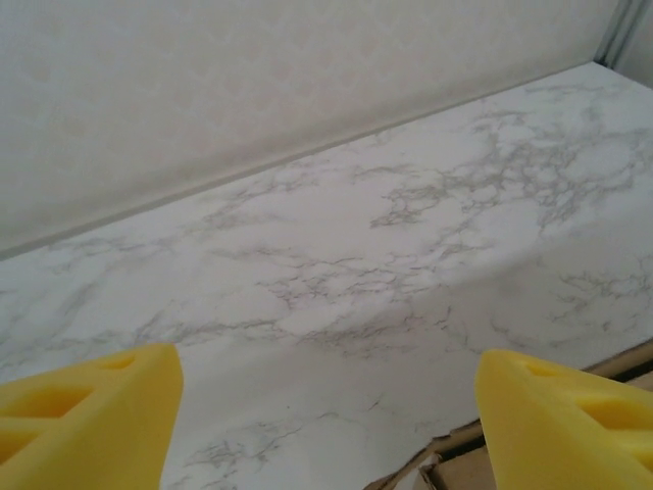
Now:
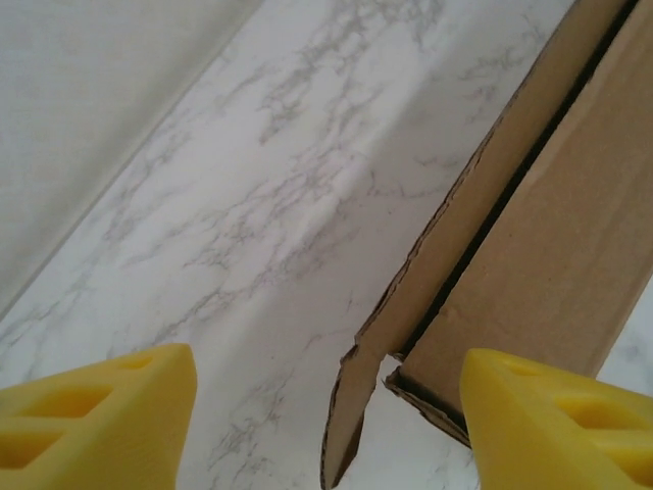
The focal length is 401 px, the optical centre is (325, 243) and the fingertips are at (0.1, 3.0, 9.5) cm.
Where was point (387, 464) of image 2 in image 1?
out of view
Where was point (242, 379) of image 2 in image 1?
[253, 408]
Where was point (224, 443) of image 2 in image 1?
[210, 452]
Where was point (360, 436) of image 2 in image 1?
out of view
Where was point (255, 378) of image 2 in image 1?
[265, 414]
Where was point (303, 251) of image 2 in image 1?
[360, 336]
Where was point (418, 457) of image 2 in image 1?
out of view
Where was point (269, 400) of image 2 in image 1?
[266, 441]
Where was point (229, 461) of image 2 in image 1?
[205, 470]
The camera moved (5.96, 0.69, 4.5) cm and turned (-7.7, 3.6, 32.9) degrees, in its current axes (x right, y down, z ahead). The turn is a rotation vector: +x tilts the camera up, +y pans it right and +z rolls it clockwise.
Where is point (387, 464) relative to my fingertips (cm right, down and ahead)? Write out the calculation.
In image 1: out of view, so can't triangulate
Estimated depth ≈ 26.6 cm
Right of the camera ≈ 4.2 cm
Down from the camera ≈ 14.9 cm
Offset = (right, down, depth) − fingertips = (4.2, 14.9, 26.6) − (0.1, 3.0, 9.5) = (4.1, 11.9, 17.1) cm
Would the fingertips close on that exact spot? no
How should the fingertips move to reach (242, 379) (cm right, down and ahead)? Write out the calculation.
In image 1: (253, 408)
Lens distortion: small
Without the rotation = (253, 408) rotated by (7.7, -3.6, -32.9) degrees = (315, 370)
Shift in x = 315 − 242 = 73 px
Pixels from centre = 315 − 325 = -10 px
Depth = (focal length × move right − pixels from centre × move ahead) ÷ shift = (401 × 5.96 − (-10) × 4.5) ÷ 73 = (2389.96 − (-45)) ÷ 73 = 2434.96 ÷ 73 = 33.4 cm
Right of the camera = (x − centre x) × depth ÷ focal length = (242 − 325) × 33.4 ÷ 401 = -6.9 cm
Down from the camera = (y − centre y) × depth ÷ focal length = (379 − 243) × 33.4 ÷ 401 = 11.3 cm
Offset = (right, down, depth) − fingertips = (-6.9, 11.3, 33.4) − (0.1, 3.0, 9.5) = (-7.0, 8.3, 23.9) cm
Would the fingertips close on that exact spot? no
